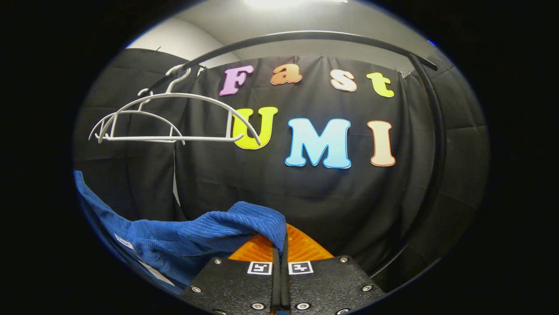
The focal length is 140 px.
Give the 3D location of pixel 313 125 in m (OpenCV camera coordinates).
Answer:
(0.189, -0.227, 0.761)

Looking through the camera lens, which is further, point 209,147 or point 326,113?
point 209,147

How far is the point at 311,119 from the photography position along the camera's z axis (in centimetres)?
76.7

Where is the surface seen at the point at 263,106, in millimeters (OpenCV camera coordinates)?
(-108, -409, 863)

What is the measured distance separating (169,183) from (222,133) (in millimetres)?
632

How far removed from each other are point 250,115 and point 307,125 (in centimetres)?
39.3

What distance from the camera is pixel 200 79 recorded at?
957 millimetres

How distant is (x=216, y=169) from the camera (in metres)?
0.88

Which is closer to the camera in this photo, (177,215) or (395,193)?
(395,193)

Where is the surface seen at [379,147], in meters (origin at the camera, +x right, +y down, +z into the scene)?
(0.563, -0.085, 0.650)

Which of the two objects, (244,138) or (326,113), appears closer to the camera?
(326,113)

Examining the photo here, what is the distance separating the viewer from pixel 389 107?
0.62 meters

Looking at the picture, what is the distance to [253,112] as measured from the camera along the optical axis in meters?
0.88

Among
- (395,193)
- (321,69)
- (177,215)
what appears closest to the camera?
(395,193)

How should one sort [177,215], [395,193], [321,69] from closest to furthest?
[395,193], [321,69], [177,215]

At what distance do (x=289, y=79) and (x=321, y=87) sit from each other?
23.8 centimetres

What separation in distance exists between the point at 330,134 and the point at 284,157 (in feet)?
0.99

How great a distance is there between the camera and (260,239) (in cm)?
10.6

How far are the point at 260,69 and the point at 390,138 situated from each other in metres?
1.07

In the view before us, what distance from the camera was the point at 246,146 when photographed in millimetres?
866

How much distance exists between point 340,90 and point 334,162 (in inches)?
20.30

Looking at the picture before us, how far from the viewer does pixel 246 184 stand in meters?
0.84

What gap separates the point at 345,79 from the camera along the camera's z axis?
0.71m
